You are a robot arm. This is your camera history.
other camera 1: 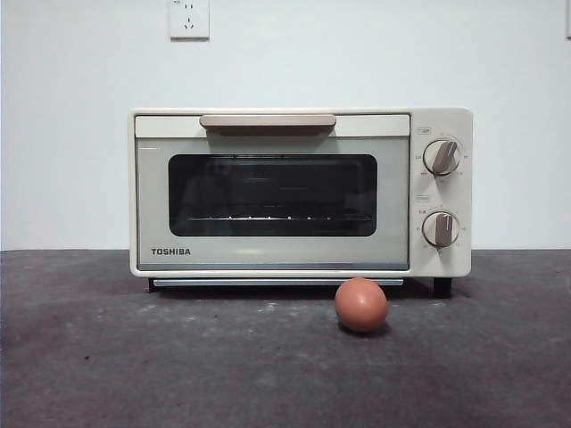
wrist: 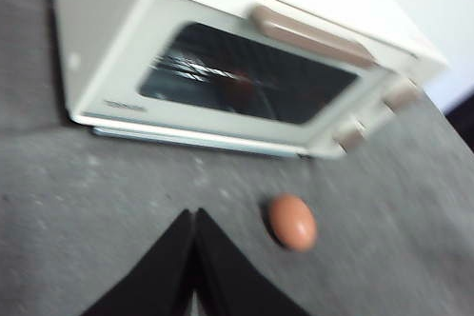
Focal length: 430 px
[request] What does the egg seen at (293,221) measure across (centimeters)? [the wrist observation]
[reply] About 4.7 centimeters.
